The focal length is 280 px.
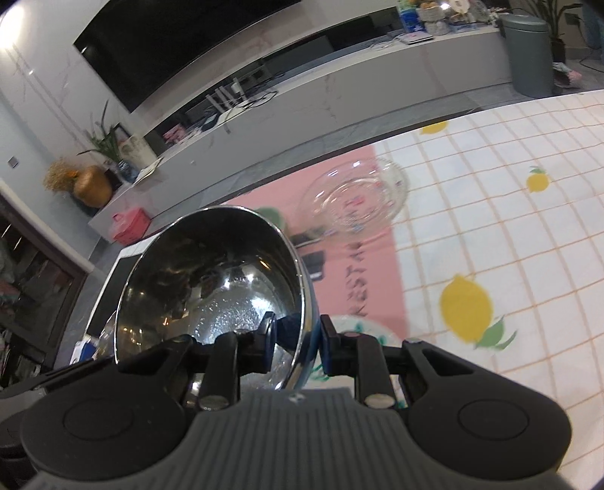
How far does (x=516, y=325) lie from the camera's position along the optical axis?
18.1 centimetres

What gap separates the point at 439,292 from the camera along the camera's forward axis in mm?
238

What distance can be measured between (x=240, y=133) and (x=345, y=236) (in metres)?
1.295

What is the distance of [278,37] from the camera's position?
1186 mm

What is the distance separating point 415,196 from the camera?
319mm

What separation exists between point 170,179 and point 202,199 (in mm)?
285

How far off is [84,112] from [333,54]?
69.28 inches

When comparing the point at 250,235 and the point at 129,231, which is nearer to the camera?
the point at 250,235

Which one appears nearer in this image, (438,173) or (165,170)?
(438,173)

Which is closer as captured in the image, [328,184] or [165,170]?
[328,184]

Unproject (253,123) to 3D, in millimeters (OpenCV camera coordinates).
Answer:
(-236, -685, 1354)

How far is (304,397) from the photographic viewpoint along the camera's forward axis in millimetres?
58

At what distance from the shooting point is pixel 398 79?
3.617 feet

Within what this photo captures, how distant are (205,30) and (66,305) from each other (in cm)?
243.5

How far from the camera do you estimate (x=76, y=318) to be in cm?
175.8

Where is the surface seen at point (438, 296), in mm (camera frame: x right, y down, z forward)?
(129, 38, 237)

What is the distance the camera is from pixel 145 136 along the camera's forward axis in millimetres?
1685

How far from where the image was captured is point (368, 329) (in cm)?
24.0

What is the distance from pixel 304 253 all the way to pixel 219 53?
1510 mm

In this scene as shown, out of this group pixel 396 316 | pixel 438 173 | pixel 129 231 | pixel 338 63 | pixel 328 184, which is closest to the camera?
pixel 396 316

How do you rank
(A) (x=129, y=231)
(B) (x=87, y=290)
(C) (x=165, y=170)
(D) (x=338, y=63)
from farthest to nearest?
(B) (x=87, y=290)
(A) (x=129, y=231)
(C) (x=165, y=170)
(D) (x=338, y=63)

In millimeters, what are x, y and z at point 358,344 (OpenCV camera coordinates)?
(20, 30, 91)

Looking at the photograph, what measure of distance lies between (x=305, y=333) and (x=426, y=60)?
142.1cm
